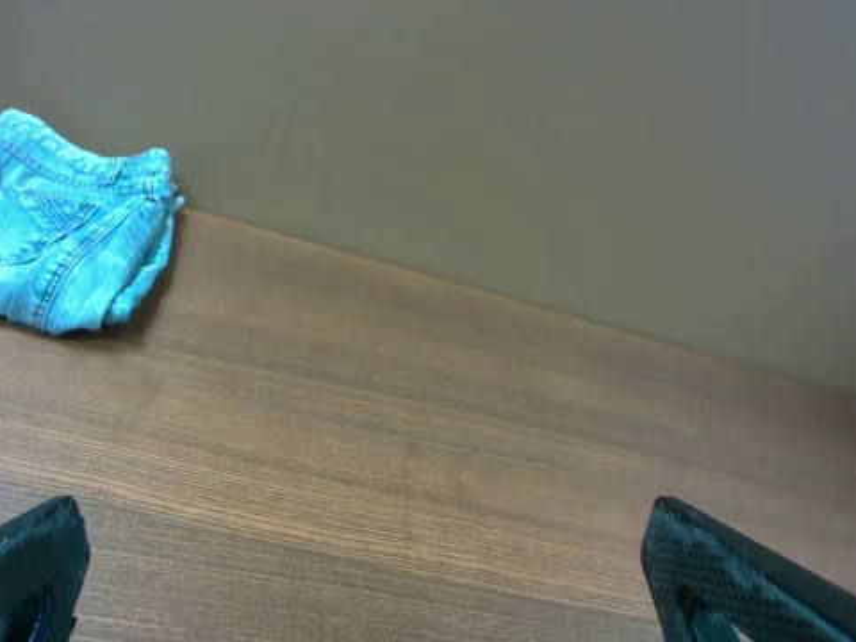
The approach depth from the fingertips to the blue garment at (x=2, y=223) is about 34 cm.
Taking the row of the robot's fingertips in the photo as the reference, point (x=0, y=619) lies below it.
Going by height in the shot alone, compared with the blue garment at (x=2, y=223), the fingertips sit lower.
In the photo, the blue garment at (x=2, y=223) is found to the left of the gripper.
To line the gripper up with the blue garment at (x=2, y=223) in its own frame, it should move 27 cm left and 5 cm down.
